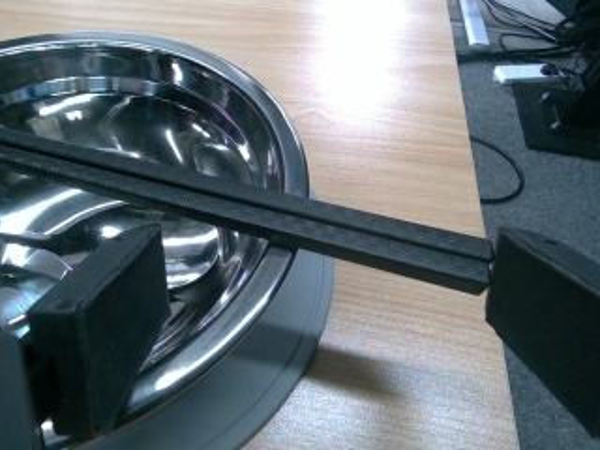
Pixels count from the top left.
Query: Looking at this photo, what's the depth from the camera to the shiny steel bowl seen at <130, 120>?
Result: I'd estimate 0.151 meters.
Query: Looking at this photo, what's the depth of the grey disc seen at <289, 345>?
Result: I'd estimate 0.130 meters.
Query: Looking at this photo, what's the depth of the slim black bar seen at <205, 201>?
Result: I'd estimate 0.086 meters.
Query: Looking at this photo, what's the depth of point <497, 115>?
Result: I'd estimate 1.241 meters.
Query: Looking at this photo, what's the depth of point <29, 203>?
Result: I'd estimate 0.136 meters.
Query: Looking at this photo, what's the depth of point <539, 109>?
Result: I'd estimate 1.243 meters.
